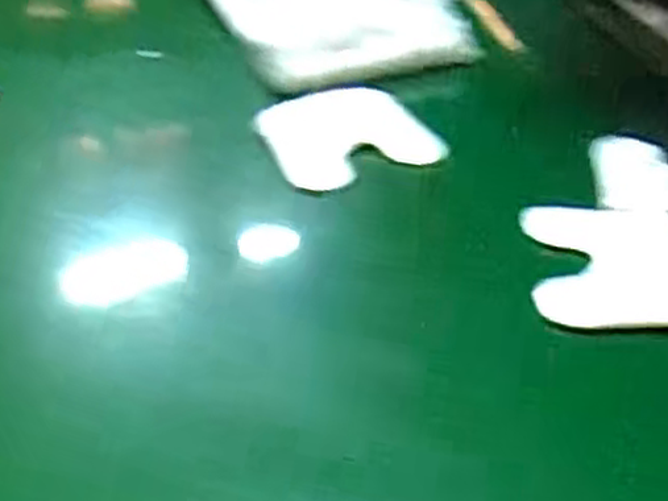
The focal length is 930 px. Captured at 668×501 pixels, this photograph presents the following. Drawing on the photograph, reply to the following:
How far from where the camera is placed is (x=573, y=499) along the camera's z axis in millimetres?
740

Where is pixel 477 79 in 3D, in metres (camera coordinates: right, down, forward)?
(0.133, -0.158, 0.860)

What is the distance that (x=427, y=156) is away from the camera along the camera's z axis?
73.5 cm

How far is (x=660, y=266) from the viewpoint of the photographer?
0.61m

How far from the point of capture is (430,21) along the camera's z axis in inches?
32.89

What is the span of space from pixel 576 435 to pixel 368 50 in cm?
36.4

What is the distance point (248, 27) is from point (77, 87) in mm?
163

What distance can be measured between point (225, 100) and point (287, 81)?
0.11m

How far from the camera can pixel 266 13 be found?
880mm

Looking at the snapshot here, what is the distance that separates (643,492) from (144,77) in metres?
0.55

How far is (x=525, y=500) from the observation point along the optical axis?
30.04 inches

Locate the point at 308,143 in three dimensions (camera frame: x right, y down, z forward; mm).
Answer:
(-19, -83, 716)

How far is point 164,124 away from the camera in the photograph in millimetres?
859

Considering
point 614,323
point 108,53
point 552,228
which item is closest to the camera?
point 614,323

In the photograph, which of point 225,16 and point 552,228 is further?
point 225,16

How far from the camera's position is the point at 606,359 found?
720 mm

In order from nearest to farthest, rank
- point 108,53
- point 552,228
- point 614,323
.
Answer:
point 614,323 → point 552,228 → point 108,53

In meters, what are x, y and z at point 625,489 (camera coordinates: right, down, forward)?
(0.224, 0.184, 0.711)

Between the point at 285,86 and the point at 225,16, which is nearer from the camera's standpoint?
the point at 285,86

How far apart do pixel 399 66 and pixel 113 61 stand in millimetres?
260

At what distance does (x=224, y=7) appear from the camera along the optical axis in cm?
88.1

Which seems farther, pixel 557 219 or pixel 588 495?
pixel 588 495

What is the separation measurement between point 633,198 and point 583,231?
67mm
